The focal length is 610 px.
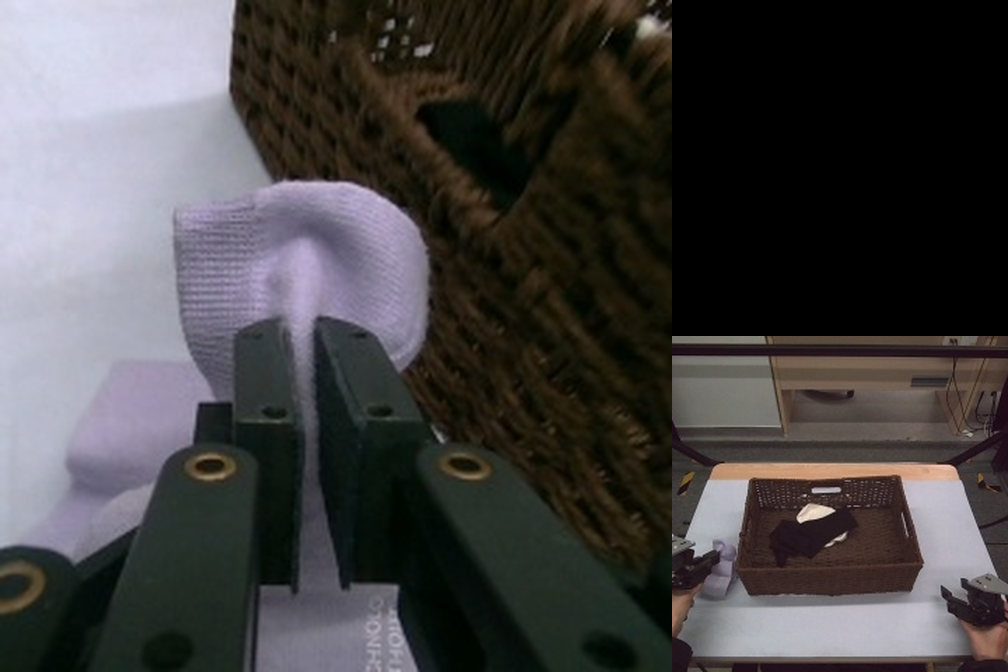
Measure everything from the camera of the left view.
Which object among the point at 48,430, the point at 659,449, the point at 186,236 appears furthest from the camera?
the point at 48,430

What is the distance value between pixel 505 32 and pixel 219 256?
73 mm

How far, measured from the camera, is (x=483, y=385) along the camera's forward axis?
0.529 feet

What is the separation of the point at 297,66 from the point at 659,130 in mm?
137

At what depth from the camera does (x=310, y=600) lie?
0.313 feet

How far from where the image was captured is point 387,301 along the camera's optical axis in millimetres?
102

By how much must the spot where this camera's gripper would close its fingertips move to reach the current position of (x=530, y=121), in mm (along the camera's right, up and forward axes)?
(45, 48, 11)

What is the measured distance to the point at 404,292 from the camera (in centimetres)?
10.2

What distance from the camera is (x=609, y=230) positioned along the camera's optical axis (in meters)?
0.117

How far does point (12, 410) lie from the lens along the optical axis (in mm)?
172

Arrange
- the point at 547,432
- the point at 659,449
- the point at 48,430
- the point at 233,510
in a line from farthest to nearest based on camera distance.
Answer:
the point at 48,430, the point at 547,432, the point at 659,449, the point at 233,510

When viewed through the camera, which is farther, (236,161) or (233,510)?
(236,161)

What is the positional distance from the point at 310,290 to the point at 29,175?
0.593 ft

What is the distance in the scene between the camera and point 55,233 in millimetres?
212

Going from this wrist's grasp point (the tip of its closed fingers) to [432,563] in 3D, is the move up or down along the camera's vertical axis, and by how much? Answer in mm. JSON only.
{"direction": "down", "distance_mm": 20}

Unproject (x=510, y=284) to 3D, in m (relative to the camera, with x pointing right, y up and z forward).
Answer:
(0.038, 0.012, 0.143)

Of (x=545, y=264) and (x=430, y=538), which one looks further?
(x=545, y=264)

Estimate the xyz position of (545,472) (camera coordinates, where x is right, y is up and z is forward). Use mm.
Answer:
(47, -32, 151)

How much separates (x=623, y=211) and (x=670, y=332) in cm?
2.2

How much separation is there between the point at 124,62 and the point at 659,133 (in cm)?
25.0

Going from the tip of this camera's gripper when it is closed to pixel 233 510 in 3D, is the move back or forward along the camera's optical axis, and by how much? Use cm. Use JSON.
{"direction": "back", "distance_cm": 5.0}

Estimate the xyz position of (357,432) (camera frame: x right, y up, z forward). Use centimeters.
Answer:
(0.2, -1.2, 7.7)

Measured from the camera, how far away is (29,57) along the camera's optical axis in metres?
0.266

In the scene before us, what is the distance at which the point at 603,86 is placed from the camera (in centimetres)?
10.9

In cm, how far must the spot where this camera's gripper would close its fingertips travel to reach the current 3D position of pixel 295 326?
1.6

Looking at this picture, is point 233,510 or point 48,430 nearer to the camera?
point 233,510

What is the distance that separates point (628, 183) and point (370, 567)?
0.252 ft
